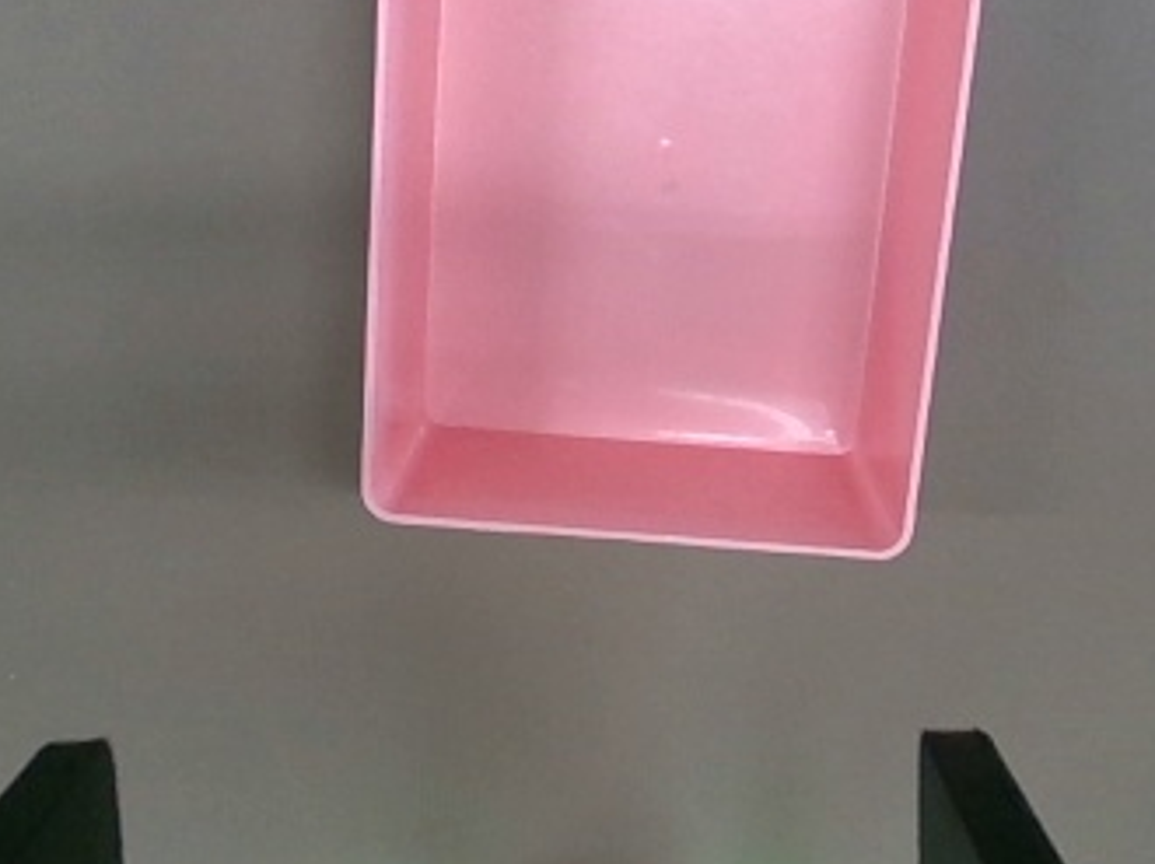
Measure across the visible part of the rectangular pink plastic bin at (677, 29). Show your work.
Actual span ≈ 25.2 cm
Opposite edges: (376, 137), (952, 178)
Apparent span = √((952 − 376)² + (178 − 137)²) = 577 px
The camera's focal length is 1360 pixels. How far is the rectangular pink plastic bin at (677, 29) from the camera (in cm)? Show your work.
Depth = focal length × actual span ÷ apparent span = 1360 × 25.2 ÷ 577 = 59.4 cm
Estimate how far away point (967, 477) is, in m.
0.69
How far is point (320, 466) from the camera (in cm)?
69.7
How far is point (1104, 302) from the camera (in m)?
0.67
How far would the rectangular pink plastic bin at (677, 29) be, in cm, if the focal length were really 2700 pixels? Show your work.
Depth = focal length × actual span ÷ apparent span = 2700 × 25.2 ÷ 577 = 117.9 cm
